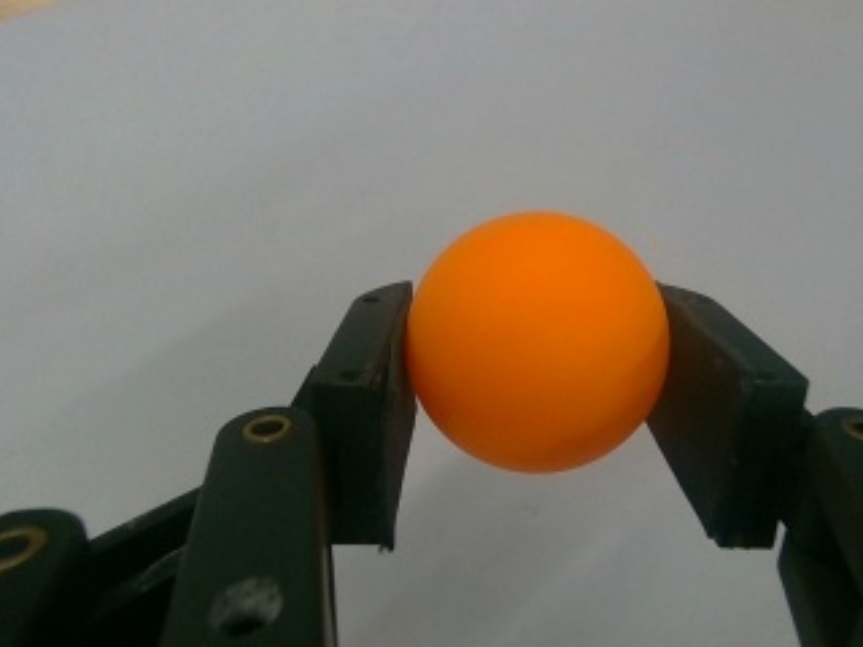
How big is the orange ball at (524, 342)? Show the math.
Physical size ≈ 4.0 cm
Edge pixels: (405, 342), (667, 342)
Size in pixels = 667 - 405 = 262 px
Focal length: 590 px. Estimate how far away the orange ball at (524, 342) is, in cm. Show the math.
Depth = focal length * physical size / size in pixels = 590 * 4.0 / 262 = 9.0 cm
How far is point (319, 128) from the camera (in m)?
0.210
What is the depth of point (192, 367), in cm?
16.7
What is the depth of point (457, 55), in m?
0.236
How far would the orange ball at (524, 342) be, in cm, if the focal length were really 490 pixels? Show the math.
Depth = focal length * physical size / size in pixels = 490 * 4.0 / 262 = 7.5 cm
